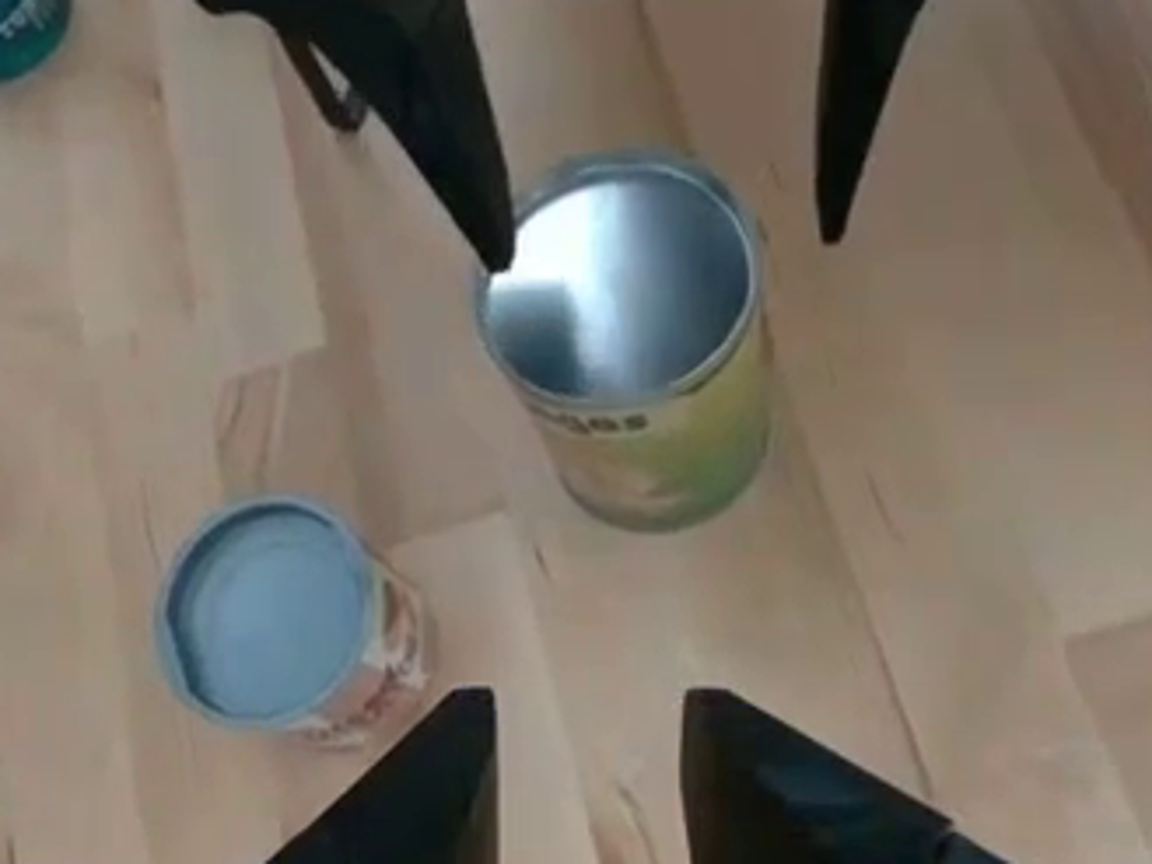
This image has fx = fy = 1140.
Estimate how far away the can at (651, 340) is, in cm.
25.4
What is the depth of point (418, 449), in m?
0.370
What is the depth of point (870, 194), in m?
0.358
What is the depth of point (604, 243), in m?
0.257
